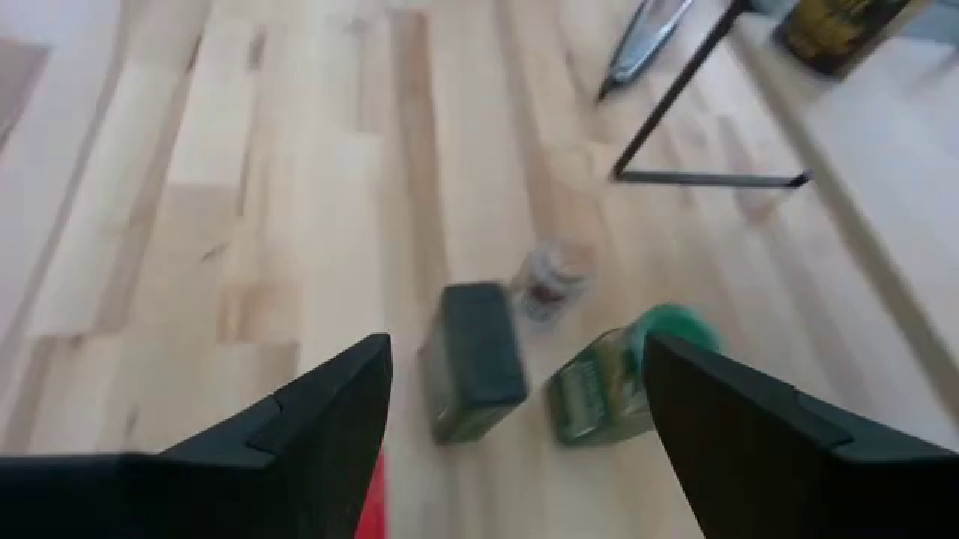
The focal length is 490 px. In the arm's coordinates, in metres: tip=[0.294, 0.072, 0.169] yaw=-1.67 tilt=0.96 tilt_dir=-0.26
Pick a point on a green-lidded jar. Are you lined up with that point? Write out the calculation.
Green-lidded jar: at (597, 402)
Spot straight below the gripper: (422, 489)
Offset right in the picture ≈ 0.074 m
Offset up in the picture ≈ 0.032 m
Picture right, in the arm's axes = (cos(yaw), sin(yaw)) = (cos(-1.67), sin(-1.67)) = (-0.099, -0.995)
Picture up, in the arm's axes = (-sin(yaw), cos(yaw)) = (0.995, -0.099)
Move = offset right × picture right + offset up × picture up = 0.074 × (-0.099, -0.995) + 0.032 × (0.995, -0.099) = (0.025, -0.077) m
New position = tip + move = (0.294, 0.072) + (0.025, -0.077) = (0.319, -0.005) m
Distance to move = √(0.025² + (-0.077)²) = 0.081 m
Lined up (within 0.02 m)? 0.081 ≥ 0.02, so no
